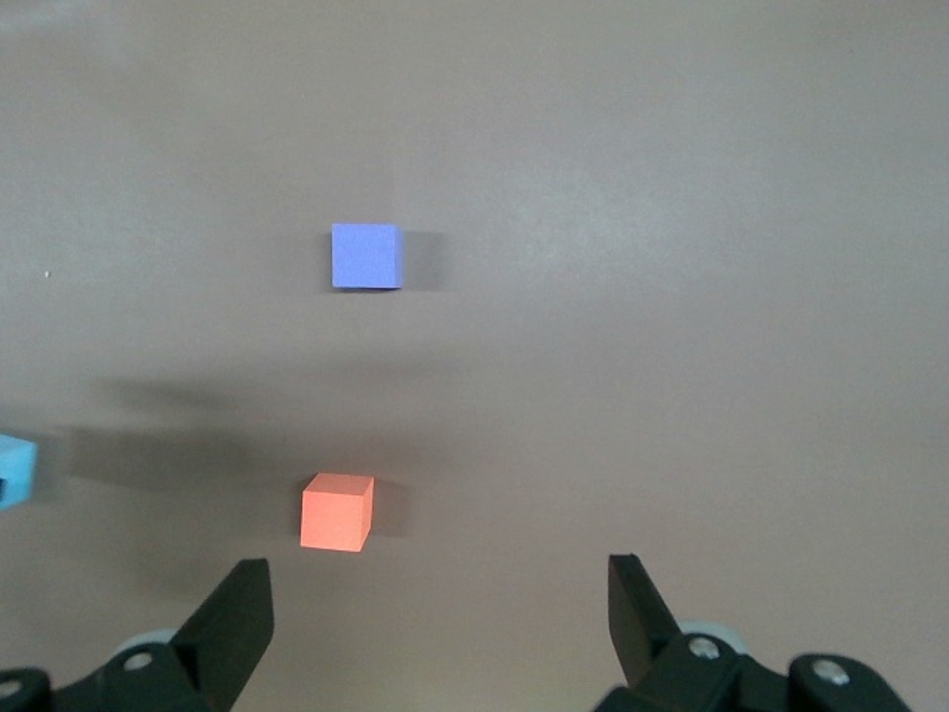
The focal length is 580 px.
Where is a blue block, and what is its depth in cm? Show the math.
Location: (366, 251)
Endpoints: (332, 256), (402, 256)
Size in the image = 402 - 332 = 70 px
Real size: about 6.5 cm
Depth = focal length * real size / size in the image = 580 * 6.5 / 70 = 53.9 cm
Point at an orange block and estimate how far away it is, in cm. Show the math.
Location: (337, 500)
Endpoints: (334, 548), (339, 474)
Size in the image = sqrt((339 - 334)^2 + (548 - 474)^2) = 74 px
Real size: about 7.6 cm
Depth = focal length * real size / size in the image = 580 * 7.6 / 74 = 59.6 cm
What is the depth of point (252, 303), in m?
0.605
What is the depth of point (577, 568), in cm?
64.4
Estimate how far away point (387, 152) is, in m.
0.582
